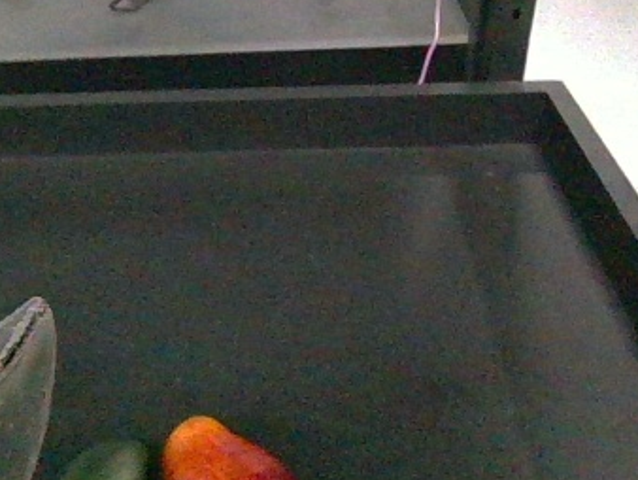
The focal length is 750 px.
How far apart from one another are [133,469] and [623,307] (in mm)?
432

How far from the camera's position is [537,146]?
2.821 feet

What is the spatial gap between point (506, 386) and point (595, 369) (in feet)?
0.25

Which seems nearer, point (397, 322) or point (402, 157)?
point (397, 322)

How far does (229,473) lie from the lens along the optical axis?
1.596 ft

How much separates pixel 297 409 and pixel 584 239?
0.34 meters

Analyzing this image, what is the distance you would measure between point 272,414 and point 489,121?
1.466 ft

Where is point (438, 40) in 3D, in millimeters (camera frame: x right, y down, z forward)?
(148, -247, 914)

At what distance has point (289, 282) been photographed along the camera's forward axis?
0.70m

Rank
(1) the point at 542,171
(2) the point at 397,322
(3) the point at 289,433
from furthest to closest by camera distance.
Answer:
1. (1) the point at 542,171
2. (2) the point at 397,322
3. (3) the point at 289,433

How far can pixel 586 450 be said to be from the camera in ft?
1.84

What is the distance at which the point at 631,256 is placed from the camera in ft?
2.15

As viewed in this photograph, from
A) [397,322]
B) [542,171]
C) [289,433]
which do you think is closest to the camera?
[289,433]

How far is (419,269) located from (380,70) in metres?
0.32

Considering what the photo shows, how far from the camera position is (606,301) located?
2.236 ft

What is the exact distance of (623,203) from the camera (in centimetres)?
68.0

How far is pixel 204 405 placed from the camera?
58.3 centimetres

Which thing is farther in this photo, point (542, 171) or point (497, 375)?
point (542, 171)

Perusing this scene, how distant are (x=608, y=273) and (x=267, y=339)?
0.32 metres

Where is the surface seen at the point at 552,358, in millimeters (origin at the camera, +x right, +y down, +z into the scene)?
(190, 95, 630)

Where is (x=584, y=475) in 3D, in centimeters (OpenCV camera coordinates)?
(18.5, 16.3, 54.7)

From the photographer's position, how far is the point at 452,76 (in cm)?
93.0
